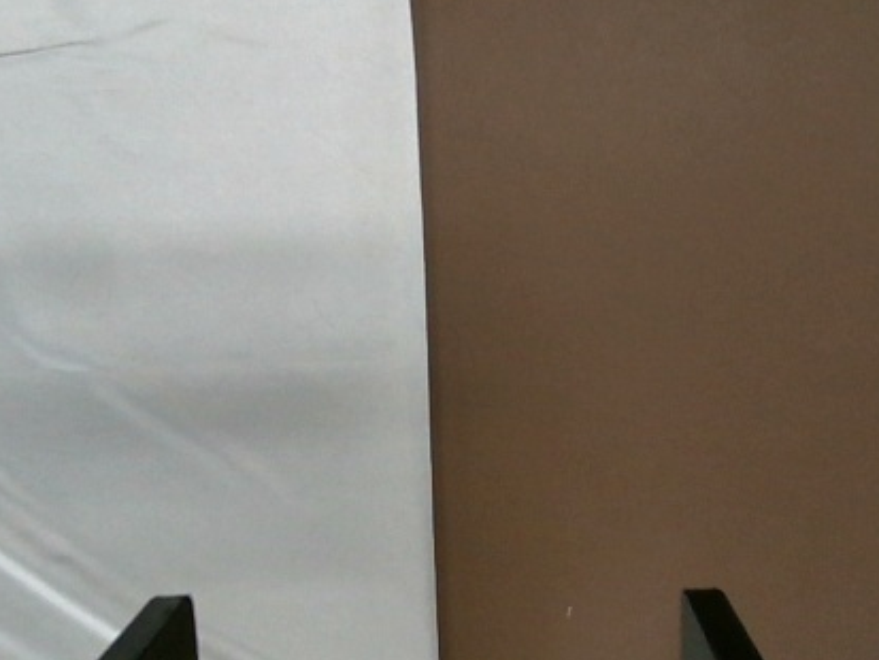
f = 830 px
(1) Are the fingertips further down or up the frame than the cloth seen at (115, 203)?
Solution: The fingertips are further down in the frame.
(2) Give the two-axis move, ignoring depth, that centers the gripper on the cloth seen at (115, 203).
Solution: That's 22 centimetres to the left and 8 centimetres up.
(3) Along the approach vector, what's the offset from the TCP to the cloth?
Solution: The cloth is 36 centimetres ahead.
